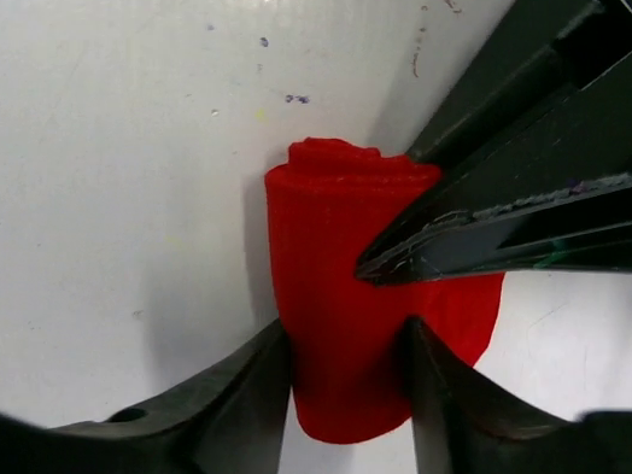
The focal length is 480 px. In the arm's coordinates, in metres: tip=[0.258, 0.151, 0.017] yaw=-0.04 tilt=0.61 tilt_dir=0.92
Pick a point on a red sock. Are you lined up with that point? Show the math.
Red sock: at (338, 193)
Spot straight below the gripper: (348, 327)
Error right in the image ≈ -0.008 m
Error up in the image ≈ 0.048 m
Image right, in the arm's axes = (cos(yaw), sin(yaw)) = (cos(-0.04), sin(-0.04)) = (0.999, -0.040)
Image up, in the arm's axes = (-sin(yaw), cos(yaw)) = (0.040, 0.999)
Move = error right × image right + error up × image up = -0.008 × (0.999, -0.040) + 0.048 × (0.040, 0.999) = (-0.006, 0.048) m
Target = tip + move = (0.258, 0.151) + (-0.006, 0.048) = (0.252, 0.199) m
Distance to move = √((-0.006)² + 0.048²) = 0.048 m
Lined up (within 0.02 m)? 0.048 ≥ 0.02, so no
